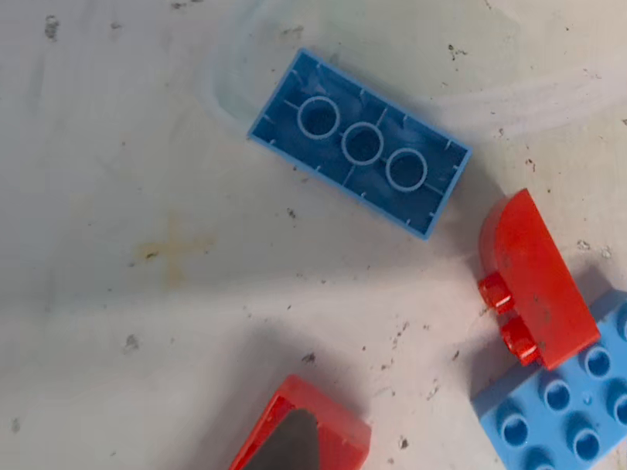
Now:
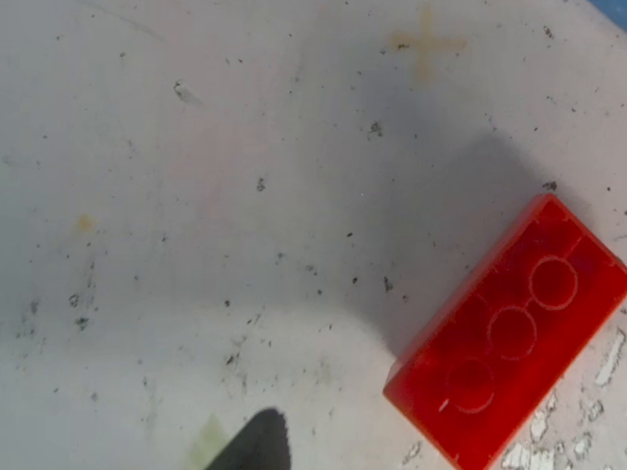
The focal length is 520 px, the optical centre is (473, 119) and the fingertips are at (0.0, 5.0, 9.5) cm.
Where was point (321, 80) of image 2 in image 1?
[70, 305]
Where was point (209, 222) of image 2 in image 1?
out of view
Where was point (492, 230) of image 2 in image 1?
[253, 416]
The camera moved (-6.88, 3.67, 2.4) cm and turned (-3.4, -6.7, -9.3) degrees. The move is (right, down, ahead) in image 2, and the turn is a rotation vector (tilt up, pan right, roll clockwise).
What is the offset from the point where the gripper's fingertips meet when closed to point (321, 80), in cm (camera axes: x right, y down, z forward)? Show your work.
Same point in image 1: (70, 305)
Lens distortion: small
With the camera's turn undone = (70, 305) rotated by (3.4, 6.7, 9.3) degrees = (145, 202)
Disparity in x = 145 - 321 = -176 px
Pixels from centre = 145 - 473 = -328 px
Depth = (focal length × move right - pixels from centre × move ahead) / disparity = (520 × (-6.88) - (-328) × 2.4) / (-176) = (-3577.6 - (-787.2)) / (-176) = -2790.4 / (-176) = 15.9 cm
Right of the camera = (x - centre x) × depth / focal length = (321 - 473) × 15.9 / 520 = -4.6 cm
Down from the camera = (y - centre y) × depth / focal length = (80 - 119) × 15.9 / 520 = -1.2 cm
Offset = (right, down, depth) - fingertips = (-4.6, -1.2, 15.9) - (0.0, 5.0, 9.5) = (-4.6, -6.2, 6.4) cm
Between the fingers? no
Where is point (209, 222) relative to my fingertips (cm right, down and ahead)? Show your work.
Same point in image 1: out of view, so can't triangulate
Depth ≈ 15.1 cm
Right of the camera ≈ -7.7 cm
Down from the camera ≈ 2.7 cm
Offset = (right, down, depth) - fingertips = (-7.7, 2.7, 15.1) - (0.0, 5.0, 9.5) = (-7.7, -2.3, 5.6) cm
Between the fingers? no
